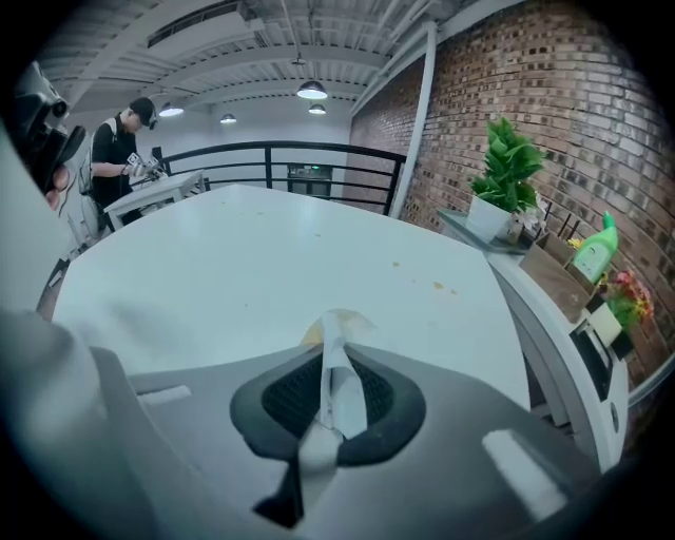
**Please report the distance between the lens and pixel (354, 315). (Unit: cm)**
13.7 centimetres.

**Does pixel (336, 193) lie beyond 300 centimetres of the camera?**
Yes.

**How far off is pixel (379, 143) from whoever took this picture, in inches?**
I'd estimate 93.4 inches.

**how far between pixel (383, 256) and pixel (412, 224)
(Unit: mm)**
About 1561 millimetres apart.

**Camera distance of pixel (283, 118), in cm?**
Maybe 396.1 centimetres.

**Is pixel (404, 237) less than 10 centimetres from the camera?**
No.

